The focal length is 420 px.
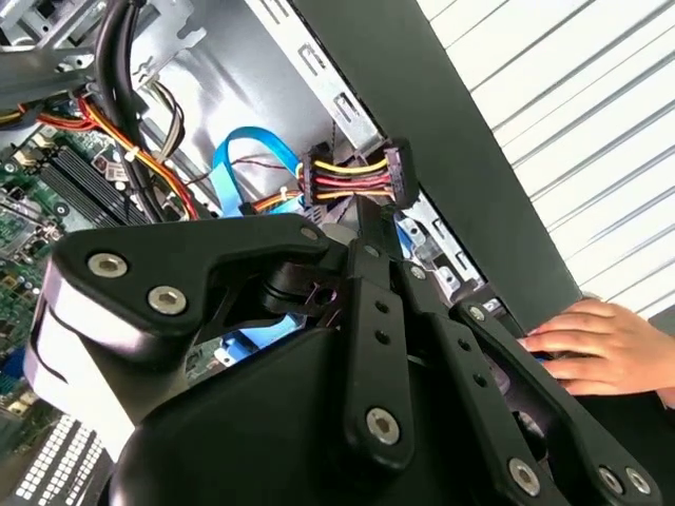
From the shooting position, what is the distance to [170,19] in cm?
23.9

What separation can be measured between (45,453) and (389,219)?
39.6cm

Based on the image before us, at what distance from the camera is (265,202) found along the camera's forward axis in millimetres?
286

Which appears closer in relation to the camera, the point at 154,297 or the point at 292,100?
the point at 154,297

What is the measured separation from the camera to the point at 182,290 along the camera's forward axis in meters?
0.075

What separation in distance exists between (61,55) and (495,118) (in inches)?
12.18

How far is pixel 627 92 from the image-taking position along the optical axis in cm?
34.2

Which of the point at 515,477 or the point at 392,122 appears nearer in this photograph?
the point at 515,477

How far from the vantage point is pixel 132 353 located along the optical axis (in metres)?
0.068

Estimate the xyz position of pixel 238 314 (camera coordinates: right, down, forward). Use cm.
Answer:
(-2.5, 1.6, 10.6)

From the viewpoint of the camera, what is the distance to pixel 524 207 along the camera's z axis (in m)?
0.187

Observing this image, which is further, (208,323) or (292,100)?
(292,100)

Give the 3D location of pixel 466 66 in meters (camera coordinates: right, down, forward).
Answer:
(0.103, -0.145, 0.328)

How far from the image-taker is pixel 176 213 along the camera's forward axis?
0.332m

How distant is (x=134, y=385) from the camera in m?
0.067

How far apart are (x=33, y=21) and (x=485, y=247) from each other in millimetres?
312
